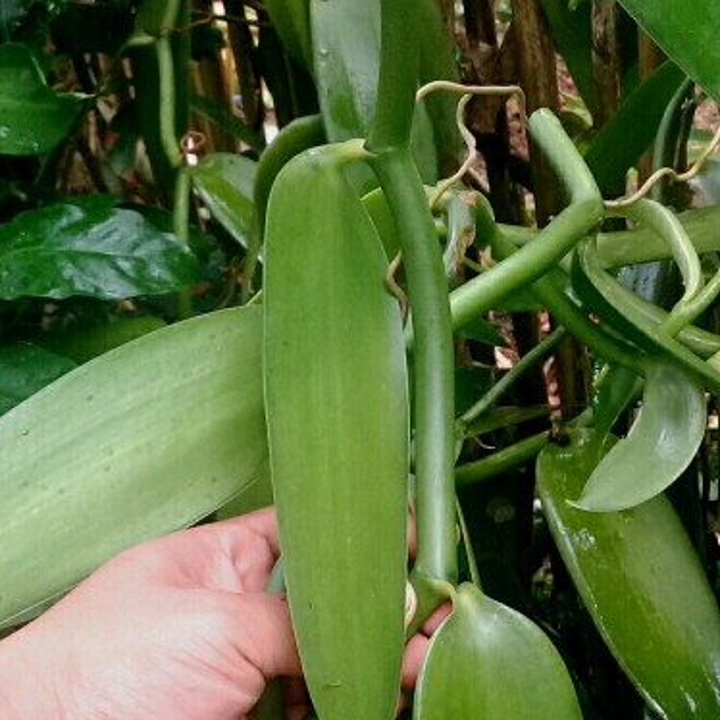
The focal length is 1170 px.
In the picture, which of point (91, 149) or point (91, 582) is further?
point (91, 149)

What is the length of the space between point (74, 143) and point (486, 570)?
49 centimetres

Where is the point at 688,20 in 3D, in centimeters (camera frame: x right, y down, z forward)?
(8, -8, 29)

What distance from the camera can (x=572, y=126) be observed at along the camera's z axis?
0.82 meters

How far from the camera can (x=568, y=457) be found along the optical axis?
52 centimetres

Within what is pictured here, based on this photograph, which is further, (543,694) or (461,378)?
(461,378)

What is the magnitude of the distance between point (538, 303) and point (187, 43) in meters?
0.44

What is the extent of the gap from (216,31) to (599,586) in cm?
67

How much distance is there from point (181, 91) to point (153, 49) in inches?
1.4

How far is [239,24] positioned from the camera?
91 centimetres

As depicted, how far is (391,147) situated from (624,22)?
1.06ft

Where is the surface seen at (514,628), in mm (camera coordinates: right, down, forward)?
(43, 75, 327)

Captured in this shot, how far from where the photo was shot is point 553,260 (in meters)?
0.38

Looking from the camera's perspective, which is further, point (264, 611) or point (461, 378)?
point (461, 378)

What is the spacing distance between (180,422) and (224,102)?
0.79m

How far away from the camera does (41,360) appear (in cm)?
62

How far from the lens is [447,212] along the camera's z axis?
45 centimetres

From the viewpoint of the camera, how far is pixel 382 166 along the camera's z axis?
1.20 ft

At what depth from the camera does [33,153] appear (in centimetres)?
67

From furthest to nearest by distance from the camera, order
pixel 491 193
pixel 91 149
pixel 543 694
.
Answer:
pixel 91 149 → pixel 491 193 → pixel 543 694

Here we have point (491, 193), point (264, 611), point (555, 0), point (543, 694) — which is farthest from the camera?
point (491, 193)

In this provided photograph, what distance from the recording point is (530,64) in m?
0.67

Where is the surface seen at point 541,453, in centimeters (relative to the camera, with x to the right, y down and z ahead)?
(8, 4, 52)
